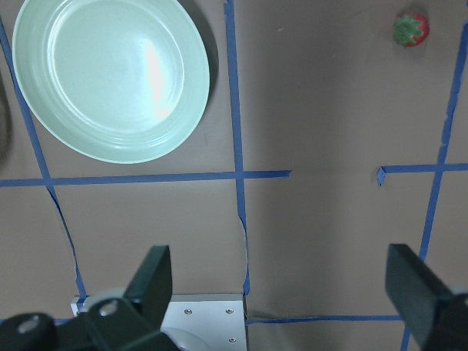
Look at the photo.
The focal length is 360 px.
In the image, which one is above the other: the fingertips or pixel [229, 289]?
the fingertips
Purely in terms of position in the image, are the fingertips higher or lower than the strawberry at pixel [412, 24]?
lower
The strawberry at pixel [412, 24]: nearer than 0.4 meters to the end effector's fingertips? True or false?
true
